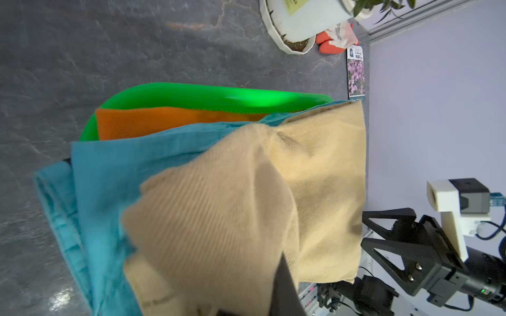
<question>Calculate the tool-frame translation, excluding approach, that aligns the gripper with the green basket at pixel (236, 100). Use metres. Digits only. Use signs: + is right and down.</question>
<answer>-0.019, -0.050</answer>
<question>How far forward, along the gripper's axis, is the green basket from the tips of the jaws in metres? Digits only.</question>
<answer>0.143</answer>
